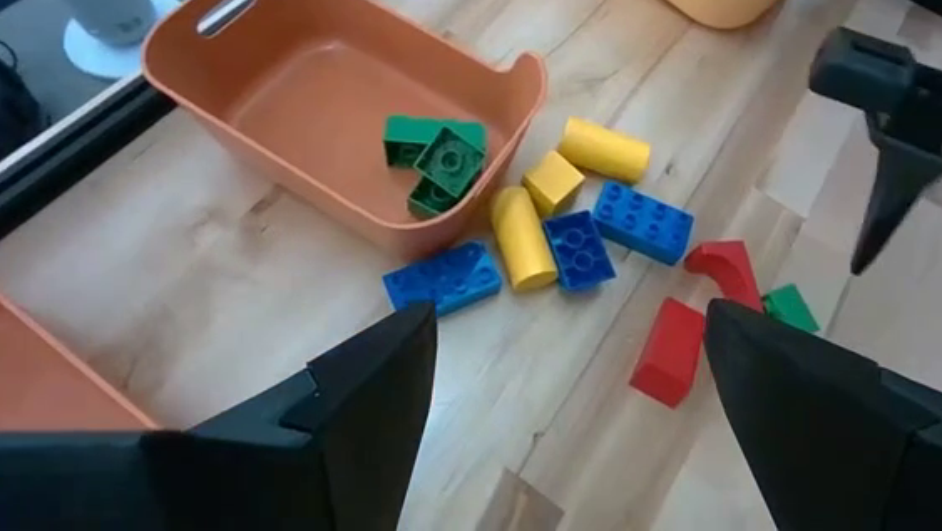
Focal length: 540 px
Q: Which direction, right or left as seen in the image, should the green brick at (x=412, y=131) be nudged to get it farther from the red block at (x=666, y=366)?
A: left
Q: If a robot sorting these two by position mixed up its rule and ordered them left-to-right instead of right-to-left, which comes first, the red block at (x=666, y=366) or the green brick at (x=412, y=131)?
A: the green brick
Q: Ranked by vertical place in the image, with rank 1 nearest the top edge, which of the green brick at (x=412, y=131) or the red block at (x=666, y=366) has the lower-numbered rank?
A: the green brick
